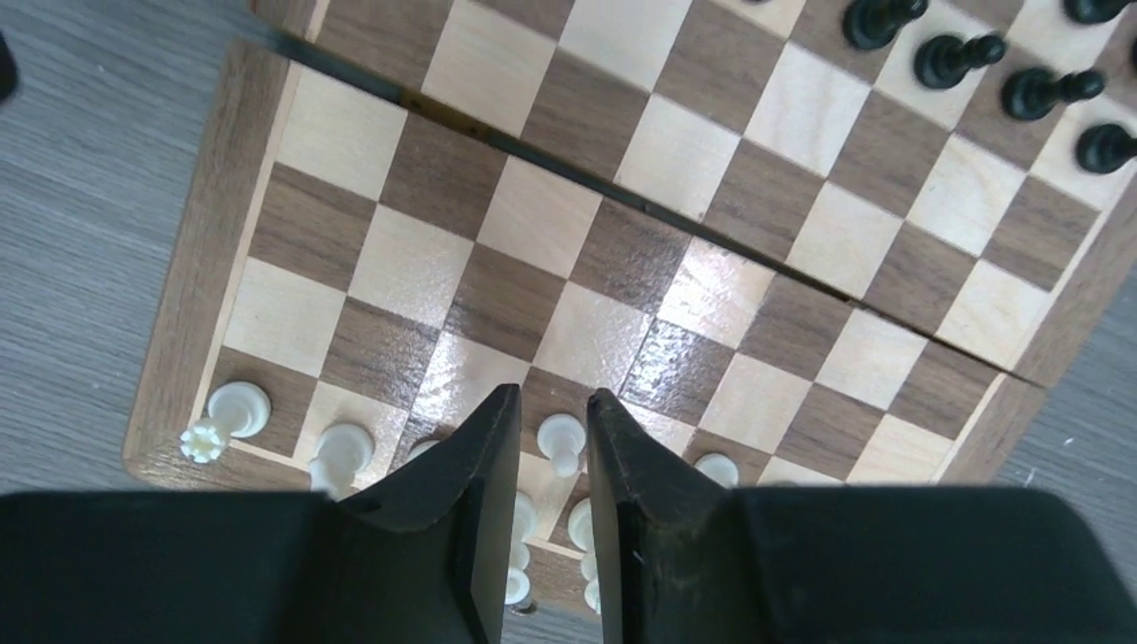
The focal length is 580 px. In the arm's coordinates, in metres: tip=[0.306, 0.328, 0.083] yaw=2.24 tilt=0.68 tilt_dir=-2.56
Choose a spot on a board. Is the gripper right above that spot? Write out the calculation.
Board: pixel (870, 177)
Spot straight below the gripper: (542, 362)
Offset right in the image ≈ 0.103 m
Offset up in the image ≈ 0.058 m
Image right, in the arm's axes = (cos(yaw), sin(yaw)) = (cos(2.24), sin(2.24)) = (-0.620, 0.784)
Image up, in the arm's axes = (-sin(yaw), cos(yaw)) = (-0.784, -0.620)
Move = offset right × image right + offset up × image up = 0.103 × (-0.620, 0.784) + 0.058 × (-0.784, -0.620) = (-0.109, 0.045) m
New position = tip + move = (0.306, 0.328) + (-0.109, 0.045) = (0.197, 0.373) m
Distance to move = √((-0.109)² + 0.045²) = 0.118 m
Lined up (within 0.02 m)? 0.118 ≥ 0.02, so no
